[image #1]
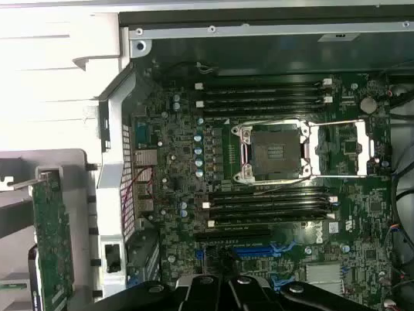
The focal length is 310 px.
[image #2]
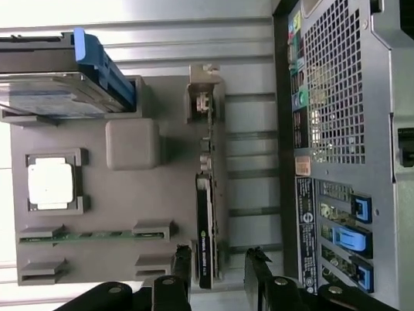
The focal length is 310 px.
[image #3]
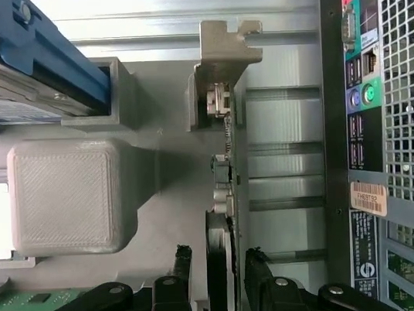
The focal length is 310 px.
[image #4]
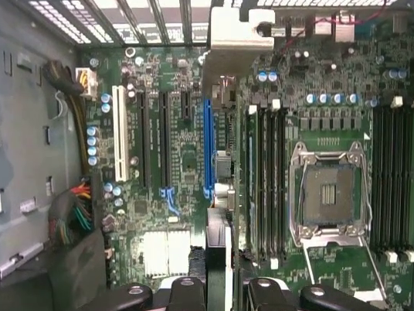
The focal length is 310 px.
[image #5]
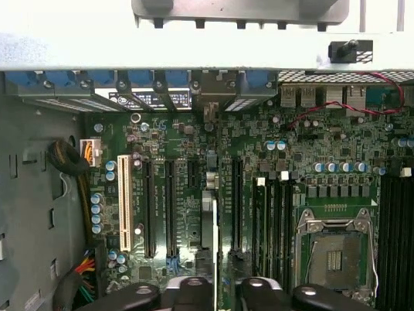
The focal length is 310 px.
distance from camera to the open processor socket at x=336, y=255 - 11.4 inches
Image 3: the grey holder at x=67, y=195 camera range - 2.8 inches
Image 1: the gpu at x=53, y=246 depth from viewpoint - 12.4 inches
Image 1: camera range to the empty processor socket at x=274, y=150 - 14.2 inches
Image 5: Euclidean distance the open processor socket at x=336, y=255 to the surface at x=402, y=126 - 5.5 inches
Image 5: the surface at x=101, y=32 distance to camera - 5.0 inches
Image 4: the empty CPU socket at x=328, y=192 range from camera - 11.7 inches
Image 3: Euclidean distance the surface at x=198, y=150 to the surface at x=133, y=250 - 3.3 inches
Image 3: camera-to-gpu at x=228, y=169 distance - 5.6 inches
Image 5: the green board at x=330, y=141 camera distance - 11.3 inches
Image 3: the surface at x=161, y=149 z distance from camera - 8.4 inches
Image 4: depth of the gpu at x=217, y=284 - 4.9 inches
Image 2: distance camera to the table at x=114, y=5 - 12.5 inches
